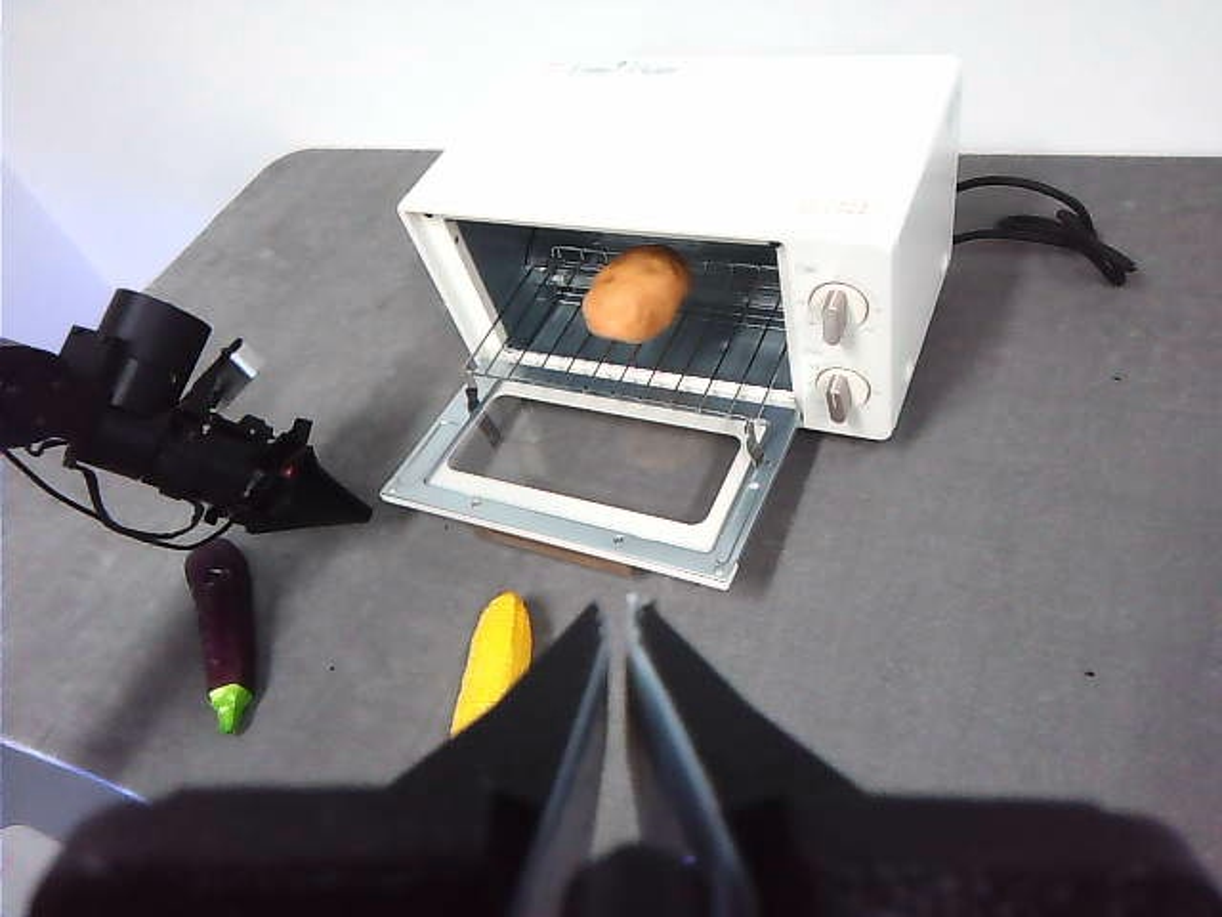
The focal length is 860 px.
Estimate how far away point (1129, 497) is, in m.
0.587
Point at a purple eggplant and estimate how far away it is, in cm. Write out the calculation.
Location: (224, 621)
Edges: (212, 542), (244, 723)
Span in the image = sqrt((244 - 212)**2 + (723 - 542)**2) = 184 px
Actual span ~ 14.8 cm
Depth = focal length * actual span / span in the image = 860 * 14.8 / 184 = 69.2 cm
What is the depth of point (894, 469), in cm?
64.2
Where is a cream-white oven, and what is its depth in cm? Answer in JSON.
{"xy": [766, 115], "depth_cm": 60.1}
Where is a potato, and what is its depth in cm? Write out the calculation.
Location: (636, 291)
Edges: (597, 275), (677, 315)
Span in the image = sqrt((677 - 597)**2 + (315 - 275)**2) = 89 px
Actual span ~ 6.6 cm
Depth = focal length * actual span / span in the image = 860 * 6.6 / 89 = 63.8 cm
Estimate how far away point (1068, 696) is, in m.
0.514
